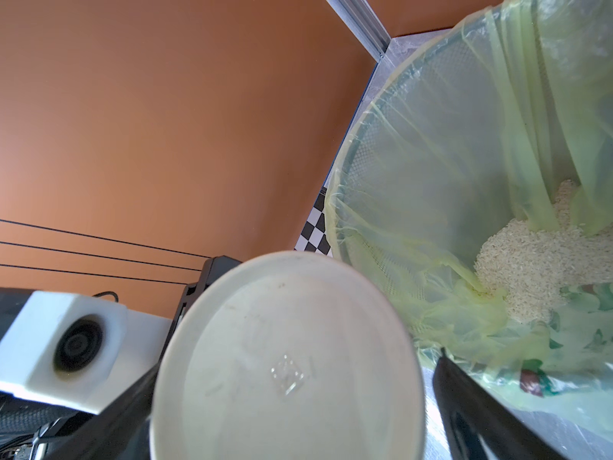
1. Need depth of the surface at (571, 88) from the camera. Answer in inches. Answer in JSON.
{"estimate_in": 7.2}
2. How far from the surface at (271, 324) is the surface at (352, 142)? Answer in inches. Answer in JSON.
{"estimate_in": 8.3}
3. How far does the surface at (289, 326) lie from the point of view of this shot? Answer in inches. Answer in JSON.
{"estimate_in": 3.3}
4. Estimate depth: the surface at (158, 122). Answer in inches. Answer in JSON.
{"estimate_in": 18.5}
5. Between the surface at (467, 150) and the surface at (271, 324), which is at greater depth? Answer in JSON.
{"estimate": "surface at (467, 150)"}
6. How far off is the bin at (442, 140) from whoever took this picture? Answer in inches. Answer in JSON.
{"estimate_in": 10.4}
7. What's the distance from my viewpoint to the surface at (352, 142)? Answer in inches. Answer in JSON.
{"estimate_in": 10.0}
